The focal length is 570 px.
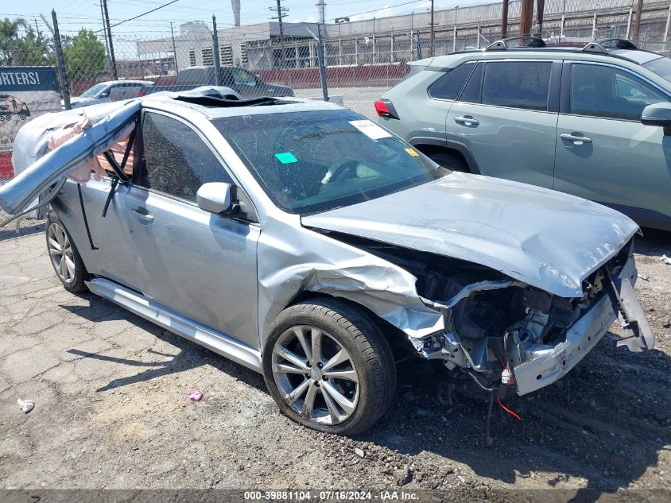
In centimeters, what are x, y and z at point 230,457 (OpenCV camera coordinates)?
(-56, 110, 302)

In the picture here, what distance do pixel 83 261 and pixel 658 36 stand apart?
3375 cm

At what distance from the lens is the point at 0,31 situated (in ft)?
33.3

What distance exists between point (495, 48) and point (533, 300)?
4.58 meters

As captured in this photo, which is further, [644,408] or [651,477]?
[644,408]

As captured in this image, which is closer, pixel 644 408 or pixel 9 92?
pixel 644 408

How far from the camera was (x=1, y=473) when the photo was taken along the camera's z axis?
9.77ft

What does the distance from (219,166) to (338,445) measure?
1785 mm

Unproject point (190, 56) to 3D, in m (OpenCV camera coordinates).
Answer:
(-5.93, -7.97, 23.17)

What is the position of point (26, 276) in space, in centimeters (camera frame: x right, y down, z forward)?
(-317, 26, 581)

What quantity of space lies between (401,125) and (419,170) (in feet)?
9.36

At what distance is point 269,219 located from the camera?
320cm

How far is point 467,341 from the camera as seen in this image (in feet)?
9.41

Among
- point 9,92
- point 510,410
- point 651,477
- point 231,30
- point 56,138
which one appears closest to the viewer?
point 651,477

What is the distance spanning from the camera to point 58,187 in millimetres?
4327

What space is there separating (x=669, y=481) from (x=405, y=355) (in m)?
1.39

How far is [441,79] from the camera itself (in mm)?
6630

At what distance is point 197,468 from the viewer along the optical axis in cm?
294

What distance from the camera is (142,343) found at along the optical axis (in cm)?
433

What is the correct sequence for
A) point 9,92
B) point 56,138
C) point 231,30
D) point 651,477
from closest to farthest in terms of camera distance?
point 651,477 < point 56,138 < point 9,92 < point 231,30

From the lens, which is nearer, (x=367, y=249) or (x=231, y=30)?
(x=367, y=249)

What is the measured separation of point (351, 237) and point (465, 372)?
2.94ft

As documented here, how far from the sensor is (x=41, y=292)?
539 centimetres
